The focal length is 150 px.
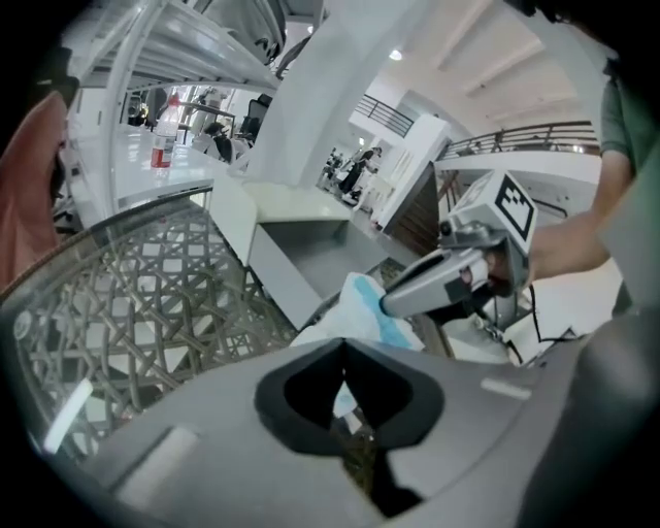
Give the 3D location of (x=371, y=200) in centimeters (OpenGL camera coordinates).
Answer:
(67.7, 117.8, -268.1)

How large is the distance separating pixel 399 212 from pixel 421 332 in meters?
2.12

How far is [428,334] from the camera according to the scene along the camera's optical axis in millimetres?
284

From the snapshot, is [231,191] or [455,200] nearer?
[231,191]

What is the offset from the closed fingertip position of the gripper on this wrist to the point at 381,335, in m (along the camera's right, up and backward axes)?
(0.034, -0.011, -0.022)

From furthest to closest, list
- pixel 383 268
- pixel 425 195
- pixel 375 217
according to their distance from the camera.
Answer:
pixel 425 195 → pixel 375 217 → pixel 383 268

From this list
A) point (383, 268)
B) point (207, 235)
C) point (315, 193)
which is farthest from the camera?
point (383, 268)

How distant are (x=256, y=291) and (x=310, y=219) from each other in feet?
0.45

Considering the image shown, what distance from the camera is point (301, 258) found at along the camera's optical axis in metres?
0.26

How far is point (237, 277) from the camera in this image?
0.19 m

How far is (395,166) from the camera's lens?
8.086 feet

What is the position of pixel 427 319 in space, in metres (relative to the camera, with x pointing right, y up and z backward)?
(0.216, -0.126, -0.321)

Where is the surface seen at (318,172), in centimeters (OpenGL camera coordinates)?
(-6.8, 38.5, -59.1)

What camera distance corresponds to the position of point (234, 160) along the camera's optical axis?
2.649 ft

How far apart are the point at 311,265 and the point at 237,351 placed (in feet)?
0.56

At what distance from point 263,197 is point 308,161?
1.121 feet

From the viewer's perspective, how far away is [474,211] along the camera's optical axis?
0.399 ft

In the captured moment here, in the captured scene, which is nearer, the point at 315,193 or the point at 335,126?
the point at 315,193

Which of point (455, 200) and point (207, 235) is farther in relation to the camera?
point (455, 200)

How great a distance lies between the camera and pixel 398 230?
2.24 meters

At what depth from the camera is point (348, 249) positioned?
36.7 cm

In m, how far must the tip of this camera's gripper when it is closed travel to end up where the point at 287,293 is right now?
0.08

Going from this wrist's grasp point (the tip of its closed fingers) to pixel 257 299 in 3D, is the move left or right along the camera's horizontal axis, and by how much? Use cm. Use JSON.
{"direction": "left", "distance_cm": 10.3}

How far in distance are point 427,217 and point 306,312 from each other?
310.1cm

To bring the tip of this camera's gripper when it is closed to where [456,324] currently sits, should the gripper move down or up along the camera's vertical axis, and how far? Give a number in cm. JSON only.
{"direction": "down", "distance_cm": 50.0}

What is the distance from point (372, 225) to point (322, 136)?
1.95m

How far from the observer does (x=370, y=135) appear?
326.7 centimetres
